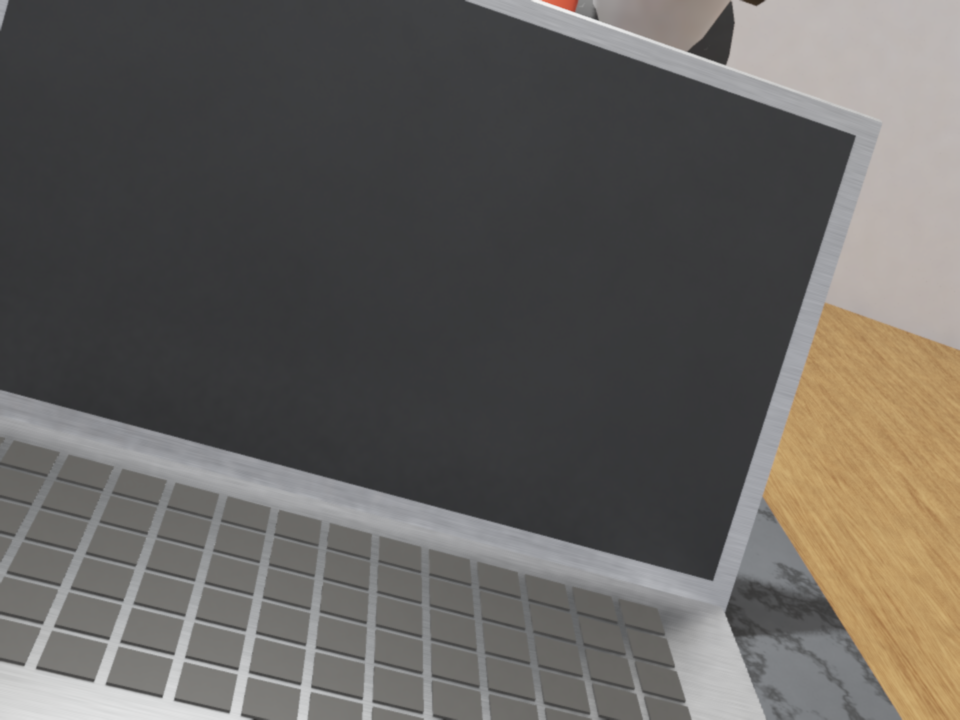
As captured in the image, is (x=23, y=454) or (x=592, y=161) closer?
(x=23, y=454)

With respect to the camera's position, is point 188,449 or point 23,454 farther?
point 188,449

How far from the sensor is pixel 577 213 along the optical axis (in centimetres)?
46.9

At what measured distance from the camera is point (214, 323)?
0.453m

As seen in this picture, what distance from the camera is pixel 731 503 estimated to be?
49.1 cm

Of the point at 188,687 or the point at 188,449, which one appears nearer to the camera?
the point at 188,687

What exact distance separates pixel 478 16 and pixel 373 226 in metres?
0.086

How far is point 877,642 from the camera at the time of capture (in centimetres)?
214.5

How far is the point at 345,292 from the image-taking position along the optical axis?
0.459m

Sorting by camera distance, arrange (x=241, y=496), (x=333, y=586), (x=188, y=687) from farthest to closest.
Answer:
(x=241, y=496) > (x=333, y=586) > (x=188, y=687)

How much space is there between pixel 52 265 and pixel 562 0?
0.263 m

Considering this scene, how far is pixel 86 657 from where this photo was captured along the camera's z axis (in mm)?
347

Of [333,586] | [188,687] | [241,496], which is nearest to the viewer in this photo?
[188,687]

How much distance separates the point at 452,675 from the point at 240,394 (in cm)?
13.3

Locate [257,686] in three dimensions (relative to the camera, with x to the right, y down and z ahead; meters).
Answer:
(-0.065, 0.095, 0.360)

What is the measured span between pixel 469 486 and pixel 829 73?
373.1 centimetres

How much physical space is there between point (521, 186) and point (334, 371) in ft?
0.322

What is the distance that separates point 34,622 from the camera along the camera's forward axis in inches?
13.96

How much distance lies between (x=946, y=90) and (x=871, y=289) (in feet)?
2.230

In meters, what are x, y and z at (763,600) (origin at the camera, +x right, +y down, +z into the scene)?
(0.123, 0.104, 0.538)

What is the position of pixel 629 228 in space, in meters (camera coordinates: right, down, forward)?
(0.057, -0.050, 0.472)

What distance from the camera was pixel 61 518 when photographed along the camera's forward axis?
1.317 feet

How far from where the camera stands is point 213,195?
448mm
